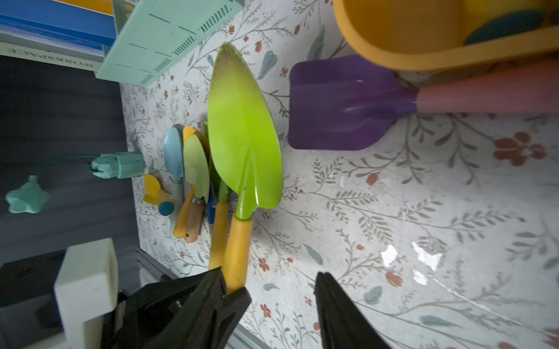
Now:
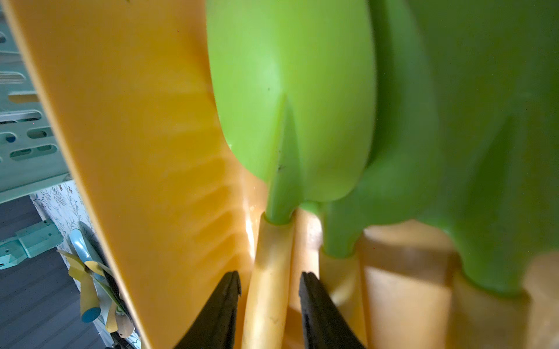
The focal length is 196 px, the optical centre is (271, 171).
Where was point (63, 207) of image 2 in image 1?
[160, 122]
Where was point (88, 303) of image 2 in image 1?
[165, 200]
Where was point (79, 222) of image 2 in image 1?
[173, 128]
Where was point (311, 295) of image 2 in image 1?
on the gripper
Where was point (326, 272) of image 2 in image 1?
moved
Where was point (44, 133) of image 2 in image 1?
out of view
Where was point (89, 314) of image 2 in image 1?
[165, 207]
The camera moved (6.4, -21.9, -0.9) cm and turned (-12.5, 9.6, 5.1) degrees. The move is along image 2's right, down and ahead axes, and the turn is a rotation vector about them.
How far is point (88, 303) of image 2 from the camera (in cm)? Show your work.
Same point in image 1: (165, 200)
Lens distortion: small, but non-square pixels can throw off triangulation
Depth by eye ≈ 33.6 cm
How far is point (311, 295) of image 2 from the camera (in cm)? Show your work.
Same point in image 1: it moves with the camera, so can't triangulate
Depth by eye ≈ 7.8 cm
